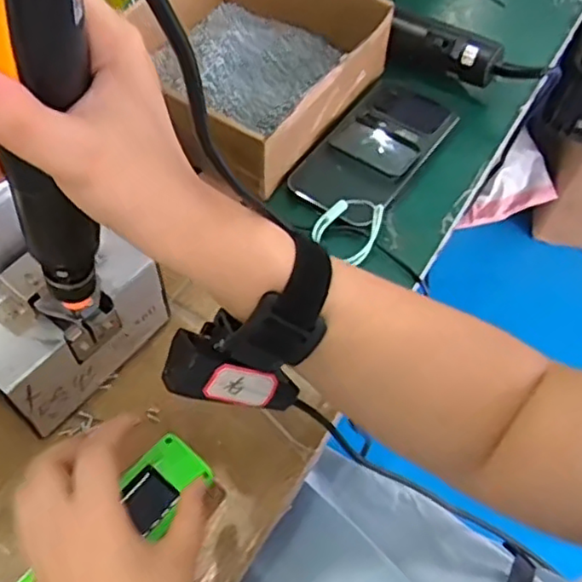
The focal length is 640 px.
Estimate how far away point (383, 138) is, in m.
0.54
